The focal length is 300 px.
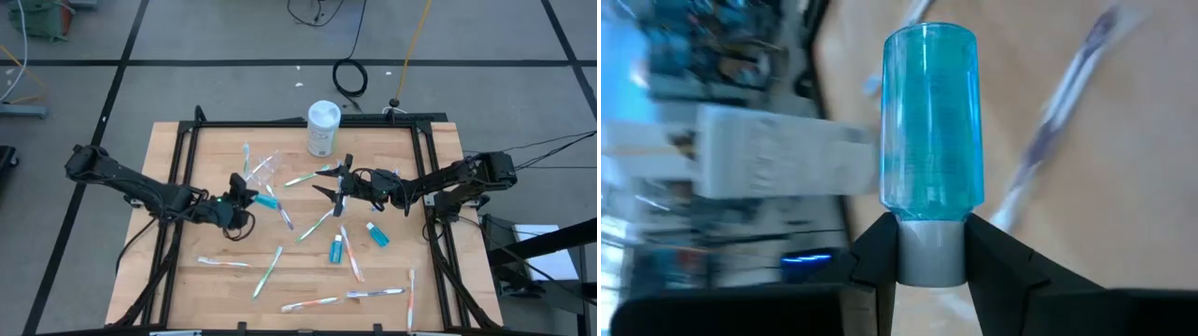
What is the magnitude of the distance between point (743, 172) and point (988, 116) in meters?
0.261

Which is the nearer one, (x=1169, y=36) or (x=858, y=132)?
(x=1169, y=36)

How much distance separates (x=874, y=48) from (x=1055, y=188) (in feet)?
1.112

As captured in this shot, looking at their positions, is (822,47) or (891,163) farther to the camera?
(822,47)

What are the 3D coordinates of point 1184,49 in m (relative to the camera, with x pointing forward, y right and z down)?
(0.166, 0.156, -0.067)

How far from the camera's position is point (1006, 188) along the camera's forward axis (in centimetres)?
25.9

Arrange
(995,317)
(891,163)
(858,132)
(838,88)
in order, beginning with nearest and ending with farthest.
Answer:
(995,317) < (891,163) < (858,132) < (838,88)

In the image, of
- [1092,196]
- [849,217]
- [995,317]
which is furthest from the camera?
[849,217]

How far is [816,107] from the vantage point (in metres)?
0.633

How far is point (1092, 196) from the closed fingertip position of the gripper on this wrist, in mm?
151

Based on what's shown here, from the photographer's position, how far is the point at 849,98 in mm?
520

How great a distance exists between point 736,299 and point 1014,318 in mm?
57

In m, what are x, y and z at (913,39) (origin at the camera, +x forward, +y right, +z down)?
(0.105, 0.004, -0.046)

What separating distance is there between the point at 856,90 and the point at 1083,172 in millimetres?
379

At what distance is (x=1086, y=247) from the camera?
20.6 cm

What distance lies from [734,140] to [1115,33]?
1.126ft

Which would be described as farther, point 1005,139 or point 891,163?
point 1005,139

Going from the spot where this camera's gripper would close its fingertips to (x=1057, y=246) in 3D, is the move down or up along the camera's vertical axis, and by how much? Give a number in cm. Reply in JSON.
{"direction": "down", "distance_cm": 3.6}

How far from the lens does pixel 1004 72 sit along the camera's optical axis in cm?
26.3

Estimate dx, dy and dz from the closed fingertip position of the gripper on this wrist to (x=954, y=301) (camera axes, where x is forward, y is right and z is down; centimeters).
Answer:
(19.6, 4.4, 11.3)

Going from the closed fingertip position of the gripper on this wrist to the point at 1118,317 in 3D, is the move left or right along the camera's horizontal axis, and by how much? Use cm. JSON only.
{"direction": "right", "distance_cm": 1.7}

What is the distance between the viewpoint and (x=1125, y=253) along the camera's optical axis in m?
0.187

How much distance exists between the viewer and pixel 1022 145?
0.247 m

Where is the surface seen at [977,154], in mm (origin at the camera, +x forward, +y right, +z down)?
(100, 25, -6)

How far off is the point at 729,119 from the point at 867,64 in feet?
0.737

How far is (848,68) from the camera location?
525mm

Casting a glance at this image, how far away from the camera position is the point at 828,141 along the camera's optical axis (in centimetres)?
38.0
